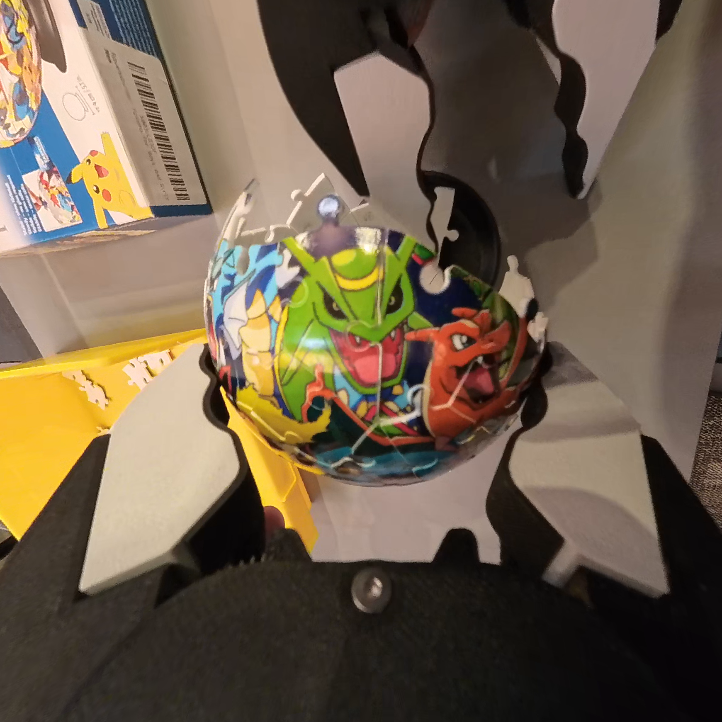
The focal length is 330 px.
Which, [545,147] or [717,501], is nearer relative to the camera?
[545,147]

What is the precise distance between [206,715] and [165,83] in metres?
0.275

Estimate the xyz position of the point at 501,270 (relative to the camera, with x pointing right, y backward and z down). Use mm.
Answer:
(79, -182, -51)

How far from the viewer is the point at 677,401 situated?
0.176 metres

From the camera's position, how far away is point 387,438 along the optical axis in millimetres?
80

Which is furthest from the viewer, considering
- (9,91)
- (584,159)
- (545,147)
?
(9,91)

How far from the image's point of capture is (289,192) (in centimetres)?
20.6

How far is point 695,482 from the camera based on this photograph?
0.890 metres

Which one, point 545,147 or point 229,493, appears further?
point 545,147

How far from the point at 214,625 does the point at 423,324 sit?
58 mm

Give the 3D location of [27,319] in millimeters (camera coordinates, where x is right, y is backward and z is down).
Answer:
(-347, -365, -44)

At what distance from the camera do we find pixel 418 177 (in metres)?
0.118

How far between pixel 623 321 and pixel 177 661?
0.702 ft

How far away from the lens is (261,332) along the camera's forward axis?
78 mm

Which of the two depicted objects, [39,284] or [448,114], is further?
[39,284]

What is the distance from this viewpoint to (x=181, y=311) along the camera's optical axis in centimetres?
28.1

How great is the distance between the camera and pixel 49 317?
34.8 centimetres

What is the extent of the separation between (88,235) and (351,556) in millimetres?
348

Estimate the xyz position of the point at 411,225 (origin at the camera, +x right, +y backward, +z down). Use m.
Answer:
(0.021, -0.137, -0.056)

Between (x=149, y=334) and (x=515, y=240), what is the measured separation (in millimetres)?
304

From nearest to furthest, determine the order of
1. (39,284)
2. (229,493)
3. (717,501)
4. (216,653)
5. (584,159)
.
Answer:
1. (216,653)
2. (229,493)
3. (584,159)
4. (39,284)
5. (717,501)

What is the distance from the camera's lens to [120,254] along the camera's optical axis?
0.278 m

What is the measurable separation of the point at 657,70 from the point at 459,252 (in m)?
0.101
